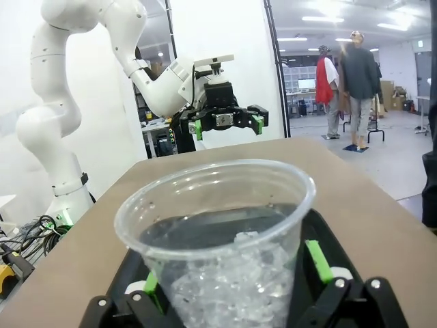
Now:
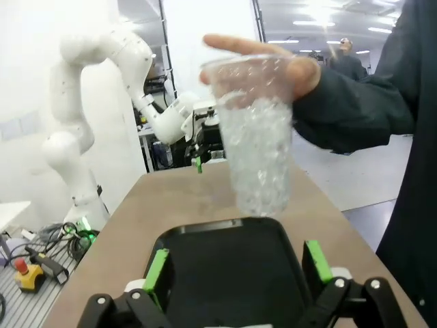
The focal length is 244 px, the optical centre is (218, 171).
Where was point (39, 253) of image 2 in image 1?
[14, 251]
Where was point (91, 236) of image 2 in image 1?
hidden
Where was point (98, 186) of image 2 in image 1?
[83, 174]
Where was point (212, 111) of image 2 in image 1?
[217, 64]
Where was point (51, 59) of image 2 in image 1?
hidden
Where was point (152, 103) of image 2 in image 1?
[144, 69]
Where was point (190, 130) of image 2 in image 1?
[189, 94]
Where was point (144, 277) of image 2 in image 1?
[115, 290]
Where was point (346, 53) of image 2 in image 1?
[358, 46]
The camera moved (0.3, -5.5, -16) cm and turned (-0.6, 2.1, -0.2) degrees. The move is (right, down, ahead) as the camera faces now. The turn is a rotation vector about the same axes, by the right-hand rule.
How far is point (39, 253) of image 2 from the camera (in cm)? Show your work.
Same point in image 1: (14, 251)
Lens distortion: too large to triangulate
Estimated depth ≈ 61.8 cm
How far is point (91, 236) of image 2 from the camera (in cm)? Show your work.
Same point in image 1: hidden, so can't triangulate
Estimated depth ≈ 72.4 cm
